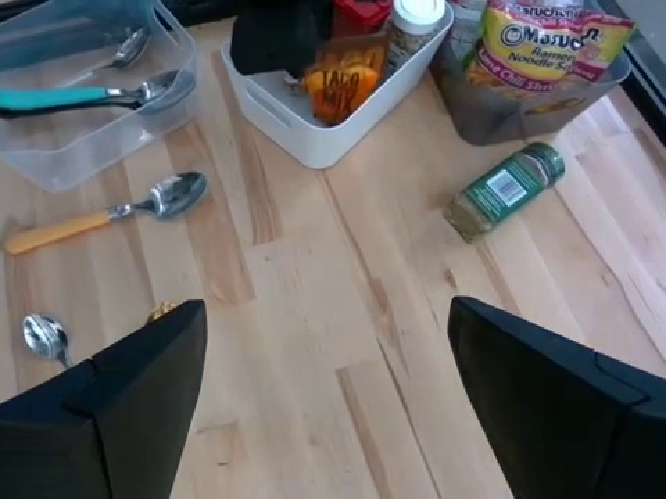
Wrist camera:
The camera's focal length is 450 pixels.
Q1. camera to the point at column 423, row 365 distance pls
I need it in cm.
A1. roughly 39.1 centimetres

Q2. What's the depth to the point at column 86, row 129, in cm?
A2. roughly 43.9 centimetres

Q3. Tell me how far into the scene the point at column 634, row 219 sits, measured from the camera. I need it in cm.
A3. roughly 46.1 centimetres

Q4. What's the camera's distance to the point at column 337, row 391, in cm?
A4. roughly 37.6 centimetres

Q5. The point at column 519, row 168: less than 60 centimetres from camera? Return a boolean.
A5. true

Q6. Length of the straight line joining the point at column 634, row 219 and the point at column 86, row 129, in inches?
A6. roughly 21.7 inches

